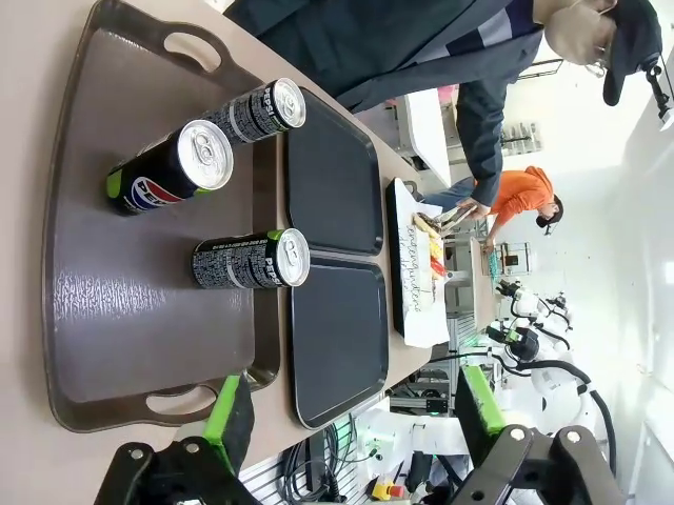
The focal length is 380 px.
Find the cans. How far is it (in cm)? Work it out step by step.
Location: (253, 261)
Opposite edges: (248, 235), (253, 288)
Apparent size = √((253 - 248)² + (288 - 235)²) = 53 px
Actual size ≈ 4.9 cm
Distance = focal length · actual size / apparent size = 380 · 4.9 / 53 = 35.1 cm
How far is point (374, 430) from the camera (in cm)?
99.4
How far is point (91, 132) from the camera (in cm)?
26.4
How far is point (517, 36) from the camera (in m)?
0.555
